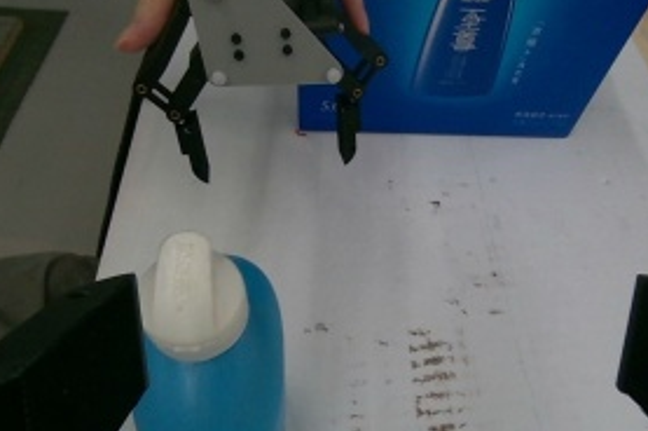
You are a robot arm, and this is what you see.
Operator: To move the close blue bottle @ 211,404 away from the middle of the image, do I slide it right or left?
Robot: left
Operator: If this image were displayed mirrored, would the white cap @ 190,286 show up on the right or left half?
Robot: right
